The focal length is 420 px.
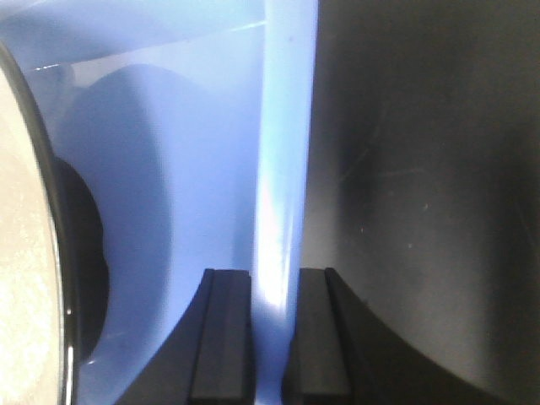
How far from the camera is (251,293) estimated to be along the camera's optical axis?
0.298 feet

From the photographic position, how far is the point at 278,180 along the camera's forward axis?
3.51 inches

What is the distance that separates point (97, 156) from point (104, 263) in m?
0.050

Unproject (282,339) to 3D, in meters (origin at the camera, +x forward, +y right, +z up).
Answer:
(0.087, 0.003, -0.031)

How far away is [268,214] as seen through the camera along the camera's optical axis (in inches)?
3.55

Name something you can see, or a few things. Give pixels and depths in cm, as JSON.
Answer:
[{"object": "lip", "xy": [283, 126], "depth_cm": 8.9}, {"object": "disk", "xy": [21, 253], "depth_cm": 16.8}]

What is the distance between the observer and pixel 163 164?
0.180 metres

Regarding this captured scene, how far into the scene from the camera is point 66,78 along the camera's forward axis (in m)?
0.199

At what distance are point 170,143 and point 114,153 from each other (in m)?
0.032

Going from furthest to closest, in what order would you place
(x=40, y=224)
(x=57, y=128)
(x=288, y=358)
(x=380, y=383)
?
(x=57, y=128) → (x=40, y=224) → (x=288, y=358) → (x=380, y=383)

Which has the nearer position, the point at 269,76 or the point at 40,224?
the point at 269,76

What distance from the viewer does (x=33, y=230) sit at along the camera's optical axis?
166 mm

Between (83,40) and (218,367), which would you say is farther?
(83,40)

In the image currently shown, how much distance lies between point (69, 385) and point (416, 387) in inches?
3.18

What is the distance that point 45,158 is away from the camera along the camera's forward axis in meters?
0.100

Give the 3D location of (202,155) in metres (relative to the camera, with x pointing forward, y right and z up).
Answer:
(0.170, -0.027, 0.014)

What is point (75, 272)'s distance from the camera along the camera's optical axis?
100 millimetres

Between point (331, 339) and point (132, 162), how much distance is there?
0.446 ft
